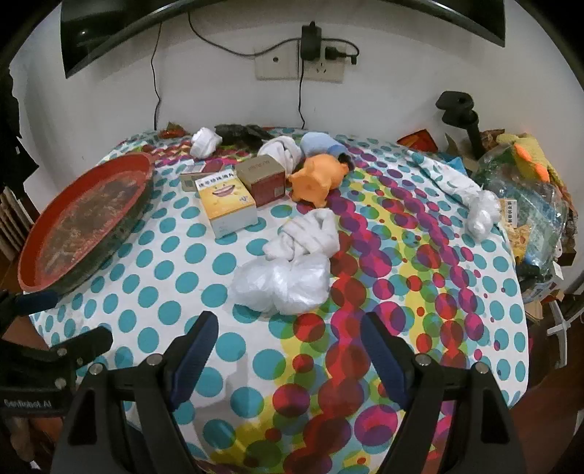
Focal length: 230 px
- Can you estimate how wide the small brown box at (262, 175) actually is?
Options: 2 cm | 5 cm
- 5 cm
